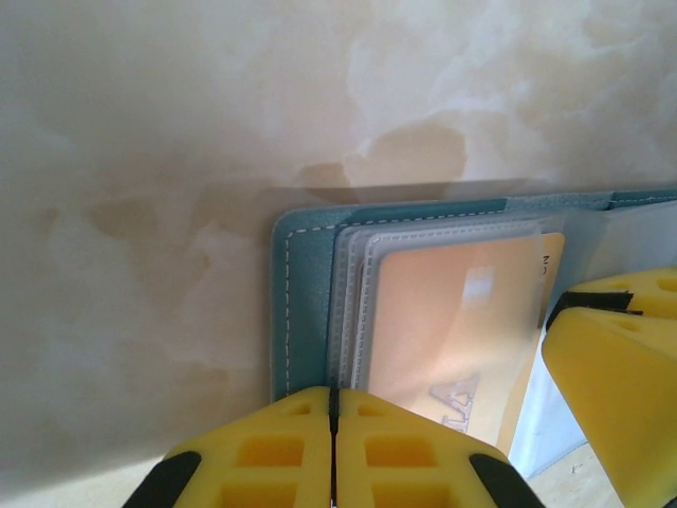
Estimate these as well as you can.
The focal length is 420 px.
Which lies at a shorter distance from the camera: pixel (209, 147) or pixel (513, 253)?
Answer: pixel (209, 147)
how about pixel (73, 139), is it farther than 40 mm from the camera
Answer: Yes
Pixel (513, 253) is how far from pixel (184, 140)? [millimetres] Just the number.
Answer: 73
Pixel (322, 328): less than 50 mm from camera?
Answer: No
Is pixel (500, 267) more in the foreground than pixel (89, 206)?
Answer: No
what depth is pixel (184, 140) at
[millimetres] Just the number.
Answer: 68
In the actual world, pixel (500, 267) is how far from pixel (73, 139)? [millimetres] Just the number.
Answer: 86
